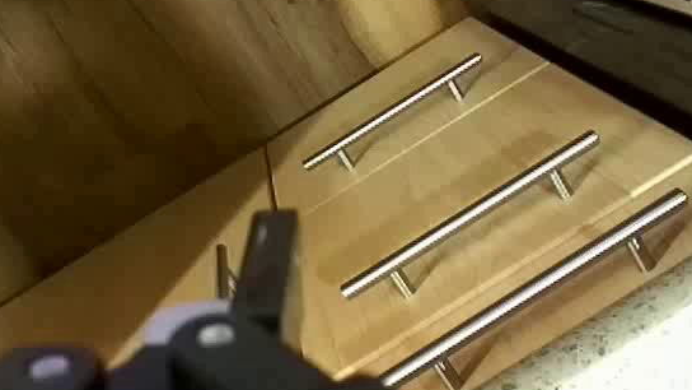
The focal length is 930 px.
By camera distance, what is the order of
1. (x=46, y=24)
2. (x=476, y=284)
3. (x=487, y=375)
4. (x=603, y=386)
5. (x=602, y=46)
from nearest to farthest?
(x=603, y=386)
(x=487, y=375)
(x=476, y=284)
(x=602, y=46)
(x=46, y=24)

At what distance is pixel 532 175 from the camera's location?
64.2cm

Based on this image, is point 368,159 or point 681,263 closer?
point 681,263

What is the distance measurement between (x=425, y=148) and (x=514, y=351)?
38.3 centimetres

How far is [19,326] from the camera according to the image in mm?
1111

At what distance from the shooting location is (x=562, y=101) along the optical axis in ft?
2.56

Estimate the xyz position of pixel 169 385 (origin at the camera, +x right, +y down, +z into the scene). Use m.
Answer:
(-0.021, 0.023, 0.114)

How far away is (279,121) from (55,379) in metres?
1.17

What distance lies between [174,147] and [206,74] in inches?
4.26

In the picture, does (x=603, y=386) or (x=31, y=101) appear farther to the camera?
(x=31, y=101)

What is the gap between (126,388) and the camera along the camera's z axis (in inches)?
4.51

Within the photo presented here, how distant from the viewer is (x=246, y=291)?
13.1cm

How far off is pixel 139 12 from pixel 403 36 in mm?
349

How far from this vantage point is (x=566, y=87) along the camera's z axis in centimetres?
79.6

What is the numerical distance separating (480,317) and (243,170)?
0.68 m

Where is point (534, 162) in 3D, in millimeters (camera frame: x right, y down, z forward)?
(145, -25, 706)

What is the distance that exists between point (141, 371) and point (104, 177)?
1187 millimetres

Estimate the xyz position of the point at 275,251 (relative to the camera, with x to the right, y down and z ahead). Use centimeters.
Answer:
(-1.1, 0.8, 14.1)

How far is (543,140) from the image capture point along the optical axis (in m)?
0.73

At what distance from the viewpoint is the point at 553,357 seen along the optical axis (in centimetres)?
45.5

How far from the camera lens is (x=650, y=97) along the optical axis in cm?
70.1

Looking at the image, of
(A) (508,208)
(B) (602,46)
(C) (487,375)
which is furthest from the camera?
(B) (602,46)

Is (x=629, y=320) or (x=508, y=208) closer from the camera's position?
(x=629, y=320)
